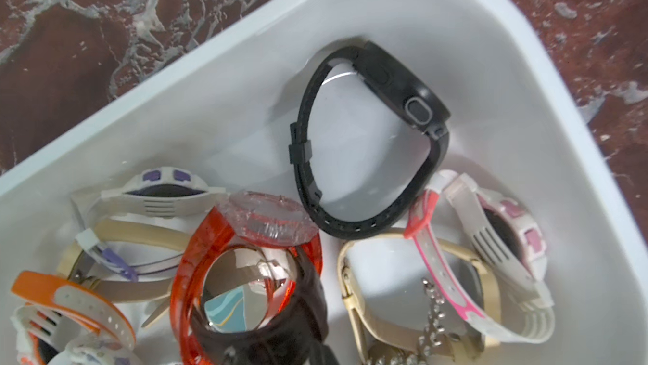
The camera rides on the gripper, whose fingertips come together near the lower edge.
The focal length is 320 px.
Please report the distance between the lens and the storage box @ [167, 103]. Measure in centimeters. Round it. Answer: 12cm
I'd like to know the vertical offset, gripper frame, from my fingers' line to the storage box @ [167, 103]. Measure in centimeters. Round it. Answer: 6cm up
For alignment with the storage box @ [167, 103], would you move the gripper left or right? Answer: Left
